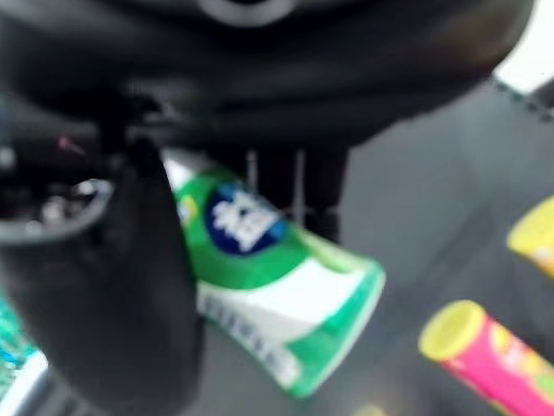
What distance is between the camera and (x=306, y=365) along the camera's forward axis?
8.8cm

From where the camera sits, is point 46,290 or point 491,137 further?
point 491,137

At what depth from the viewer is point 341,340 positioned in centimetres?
8.7

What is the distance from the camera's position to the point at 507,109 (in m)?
0.47

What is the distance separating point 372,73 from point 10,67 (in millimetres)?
52

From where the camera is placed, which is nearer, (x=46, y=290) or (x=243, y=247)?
(x=46, y=290)

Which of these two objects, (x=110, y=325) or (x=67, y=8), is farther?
(x=110, y=325)

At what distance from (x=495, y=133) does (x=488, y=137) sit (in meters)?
0.01

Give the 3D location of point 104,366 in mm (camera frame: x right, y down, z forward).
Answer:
(-36, 33, 66)

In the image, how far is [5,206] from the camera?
0.185 feet

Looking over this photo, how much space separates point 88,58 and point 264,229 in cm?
6.1

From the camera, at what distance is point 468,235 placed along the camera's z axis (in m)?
0.46

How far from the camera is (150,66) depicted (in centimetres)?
4.6

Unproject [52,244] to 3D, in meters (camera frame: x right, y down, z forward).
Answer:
(-0.036, 0.006, 0.050)

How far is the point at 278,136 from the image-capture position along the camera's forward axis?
7.5cm

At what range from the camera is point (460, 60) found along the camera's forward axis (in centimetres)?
5.1

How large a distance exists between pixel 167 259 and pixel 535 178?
542 mm
